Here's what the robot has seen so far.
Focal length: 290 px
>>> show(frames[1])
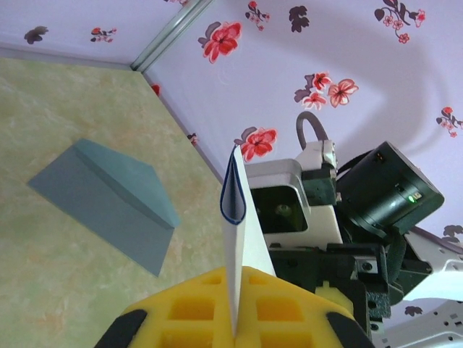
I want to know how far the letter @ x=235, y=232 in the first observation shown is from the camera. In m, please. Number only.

0.065

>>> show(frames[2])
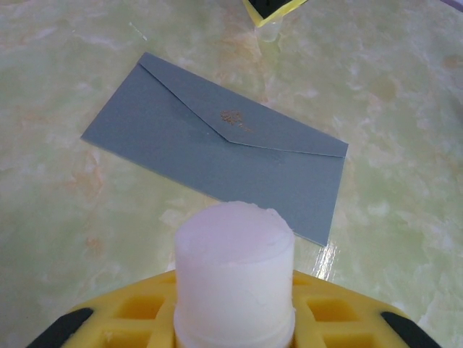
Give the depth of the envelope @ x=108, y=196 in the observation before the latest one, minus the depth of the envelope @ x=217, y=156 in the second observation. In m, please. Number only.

0.197

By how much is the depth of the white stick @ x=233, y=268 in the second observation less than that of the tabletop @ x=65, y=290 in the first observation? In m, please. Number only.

0.271

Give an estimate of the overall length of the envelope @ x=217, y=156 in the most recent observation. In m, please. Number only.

0.220

